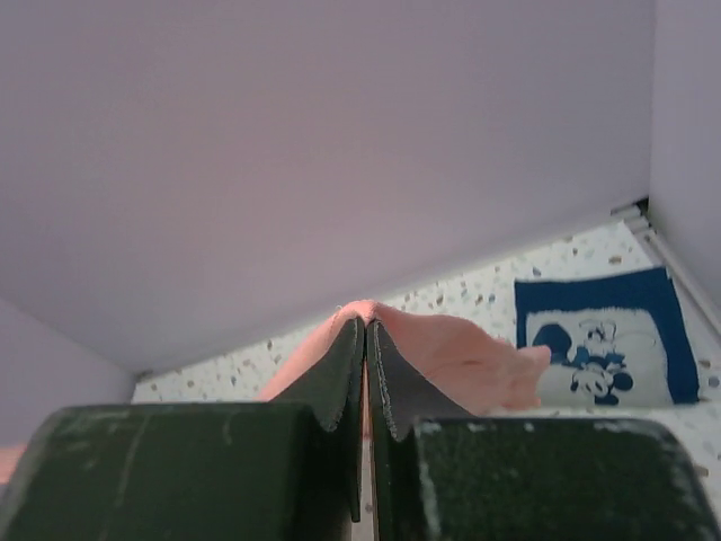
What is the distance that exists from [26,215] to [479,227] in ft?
2.520

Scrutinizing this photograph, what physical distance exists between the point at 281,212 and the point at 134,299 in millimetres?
383

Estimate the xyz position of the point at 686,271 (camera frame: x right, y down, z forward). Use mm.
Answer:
(498, -10, 688)

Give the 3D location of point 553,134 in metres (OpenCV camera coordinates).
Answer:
(0.282, -0.218, 0.674)

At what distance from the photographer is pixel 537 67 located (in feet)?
1.952

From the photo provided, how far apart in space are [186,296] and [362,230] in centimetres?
38.9

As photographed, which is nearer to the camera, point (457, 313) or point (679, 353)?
point (679, 353)

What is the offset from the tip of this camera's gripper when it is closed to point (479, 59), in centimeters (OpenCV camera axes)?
(14.7, -30.7, 43.4)

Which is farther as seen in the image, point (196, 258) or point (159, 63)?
point (196, 258)

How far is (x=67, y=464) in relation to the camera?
31 millimetres

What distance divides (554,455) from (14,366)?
1.092m

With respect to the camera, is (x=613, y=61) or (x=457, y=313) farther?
(x=457, y=313)

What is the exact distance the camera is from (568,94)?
2.055ft

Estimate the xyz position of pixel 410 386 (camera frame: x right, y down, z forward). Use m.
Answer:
(0.008, 0.022, 0.090)

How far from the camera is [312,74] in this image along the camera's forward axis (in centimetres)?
58.5

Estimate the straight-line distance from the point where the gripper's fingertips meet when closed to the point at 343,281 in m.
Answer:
0.733

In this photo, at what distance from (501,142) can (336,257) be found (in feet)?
1.155

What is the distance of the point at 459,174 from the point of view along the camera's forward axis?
0.716 m

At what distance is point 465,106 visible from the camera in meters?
0.632

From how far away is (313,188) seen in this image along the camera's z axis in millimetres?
719

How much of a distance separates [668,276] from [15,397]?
1159mm

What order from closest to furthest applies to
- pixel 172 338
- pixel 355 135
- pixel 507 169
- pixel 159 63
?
pixel 159 63 < pixel 355 135 < pixel 507 169 < pixel 172 338

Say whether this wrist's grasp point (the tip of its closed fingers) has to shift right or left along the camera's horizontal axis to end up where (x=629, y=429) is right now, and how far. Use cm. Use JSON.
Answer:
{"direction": "right", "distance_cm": 2.1}

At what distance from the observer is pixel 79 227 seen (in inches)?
29.30

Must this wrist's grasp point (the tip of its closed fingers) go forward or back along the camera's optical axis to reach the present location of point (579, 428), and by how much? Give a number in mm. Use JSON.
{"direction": "back", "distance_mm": 117}

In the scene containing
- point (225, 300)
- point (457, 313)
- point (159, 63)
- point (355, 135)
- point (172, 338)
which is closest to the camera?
point (159, 63)

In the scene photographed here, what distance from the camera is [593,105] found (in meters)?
0.640
